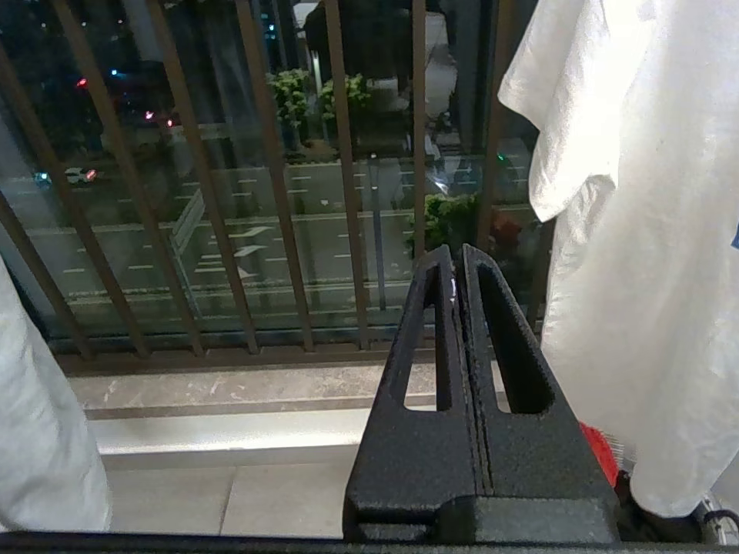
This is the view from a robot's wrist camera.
Query: Is it the case that point 88,138 lies farther from the camera than point 199,246?
Result: No.
Query: Is it the case that point 359,323 lies farther from the camera than point 74,70?
Result: Yes.
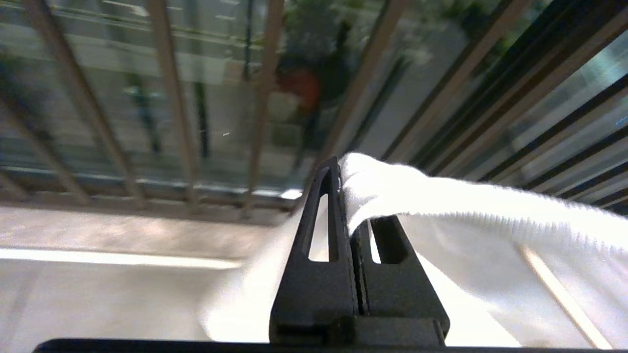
Query: Is it the case that point 83,55 lies farther from the camera than point 273,217?
Result: No.
Query: Is it the case that point 625,162 lies farther from the camera than point 616,60?
Result: Yes.
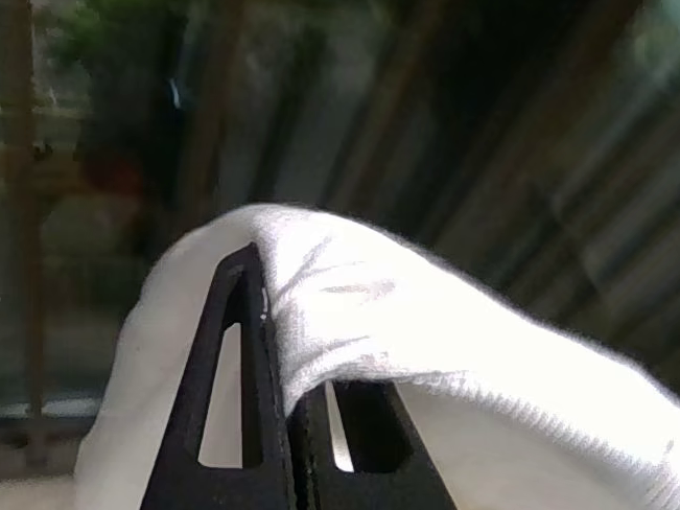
Query: Is it the case that point 204,87 lies farther from the camera than point 15,270?
Result: No.
Query: Is it the case that point 677,120 lies farther from the camera than point 679,4?
Result: Yes.
